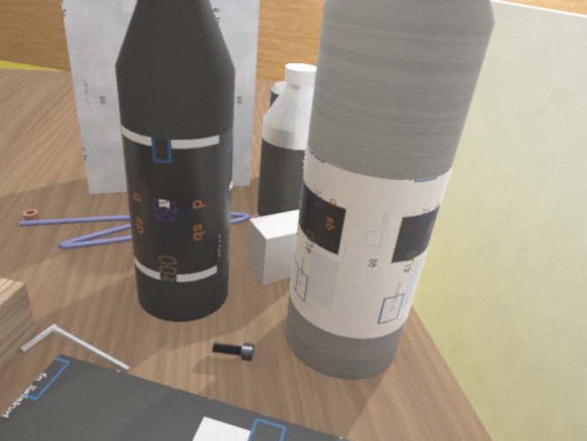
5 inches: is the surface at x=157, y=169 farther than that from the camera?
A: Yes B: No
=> A
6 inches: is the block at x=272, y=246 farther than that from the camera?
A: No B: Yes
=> B
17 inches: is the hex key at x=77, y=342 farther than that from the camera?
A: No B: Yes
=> A
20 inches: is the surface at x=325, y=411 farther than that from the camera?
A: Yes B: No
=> B
